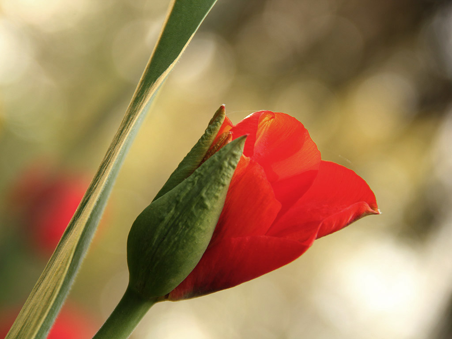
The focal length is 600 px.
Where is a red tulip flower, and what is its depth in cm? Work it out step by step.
Position in the image: (274, 205)
Endpoints: (182, 299), (317, 150)
Apparent size = √((317 − 182)² + (299 − 150)²) = 201 px
True size ≈ 5.3 cm
Depth = focal length × true size / apparent size = 600 × 5.3 / 201 = 15.8 cm
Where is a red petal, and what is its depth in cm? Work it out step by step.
Position in the image: (238, 264)
Endpoints: (170, 293), (312, 239)
Apparent size = √((312 − 170)² + (293 − 239)²) = 152 px
True size ≈ 3.9 cm
Depth = focal length × true size / apparent size = 600 × 3.9 / 152 = 15.4 cm
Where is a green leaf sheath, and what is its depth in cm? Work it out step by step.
Position in the image: (180, 225)
Endpoints: (136, 290), (243, 136)
Apparent size = √((243 − 136)² + (290 − 136)²) = 188 px
True size ≈ 4.5 cm
Depth = focal length × true size / apparent size = 600 × 4.5 / 188 = 14.4 cm
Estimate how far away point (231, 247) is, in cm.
15.2
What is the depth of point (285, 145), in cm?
16.8
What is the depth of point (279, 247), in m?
0.147
